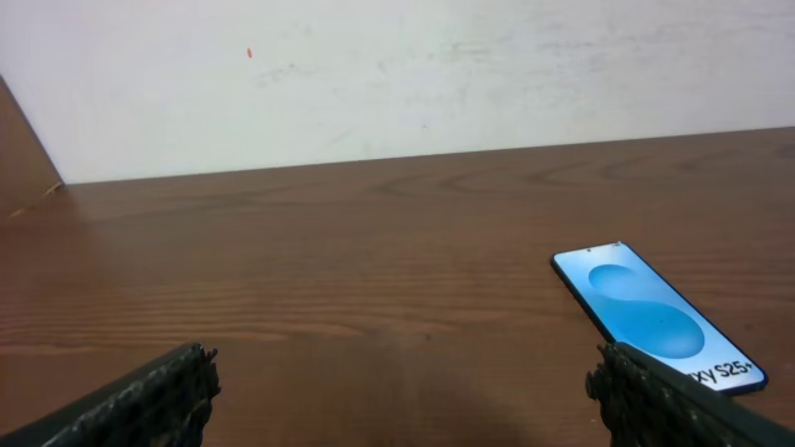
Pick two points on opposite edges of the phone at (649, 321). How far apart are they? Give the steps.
Physical size ~ 15.3 cm
Endpoints: (571, 250), (728, 394)
Size in the image = sqrt((728 - 571)**2 + (394 - 250)**2) = 213 px
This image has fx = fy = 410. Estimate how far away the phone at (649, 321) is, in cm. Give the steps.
Distance = focal length * physical size / size in the image = 410 * 15.3 / 213 = 29.5 cm
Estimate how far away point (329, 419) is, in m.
0.260
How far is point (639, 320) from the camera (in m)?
0.297
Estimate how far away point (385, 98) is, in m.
0.570
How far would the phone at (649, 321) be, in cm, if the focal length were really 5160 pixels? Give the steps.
Distance = focal length * physical size / size in the image = 5160 * 15.3 / 213 = 370.6 cm
